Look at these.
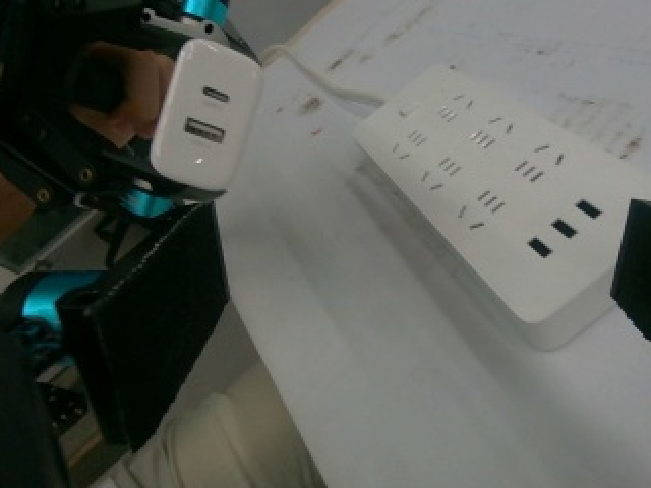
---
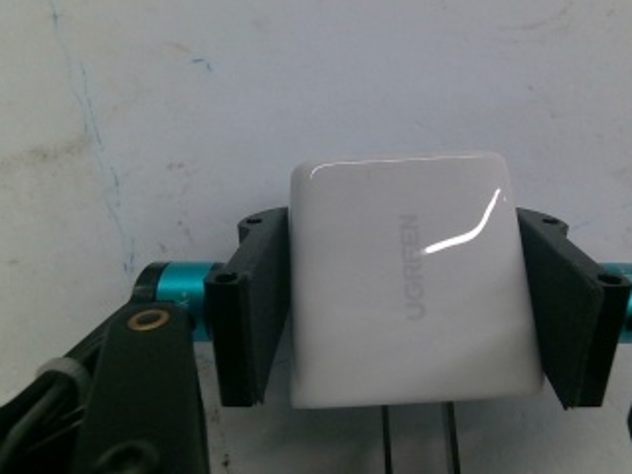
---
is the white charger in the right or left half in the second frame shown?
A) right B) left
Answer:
A
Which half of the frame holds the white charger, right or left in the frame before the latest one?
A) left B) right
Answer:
A
